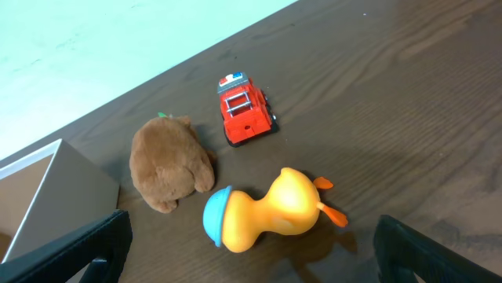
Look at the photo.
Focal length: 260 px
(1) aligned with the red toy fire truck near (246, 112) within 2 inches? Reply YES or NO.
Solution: YES
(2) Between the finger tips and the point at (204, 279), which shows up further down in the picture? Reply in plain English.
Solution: In the picture, the point at (204, 279) appears further down.
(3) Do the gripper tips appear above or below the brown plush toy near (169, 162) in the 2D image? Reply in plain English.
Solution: The gripper tips appear below the brown plush toy near (169, 162) in the 2D image.
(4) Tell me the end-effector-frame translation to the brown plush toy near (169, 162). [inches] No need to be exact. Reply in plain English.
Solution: It's 3 inches left, 2 inches down and 6 inches forward.
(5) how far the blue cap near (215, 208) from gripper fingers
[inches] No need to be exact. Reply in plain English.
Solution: Close to 5 inches.
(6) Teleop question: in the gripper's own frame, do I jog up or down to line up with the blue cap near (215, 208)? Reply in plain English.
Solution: For pointing at the blue cap near (215, 208), the required vertical shift in the gripper's own frame is down.
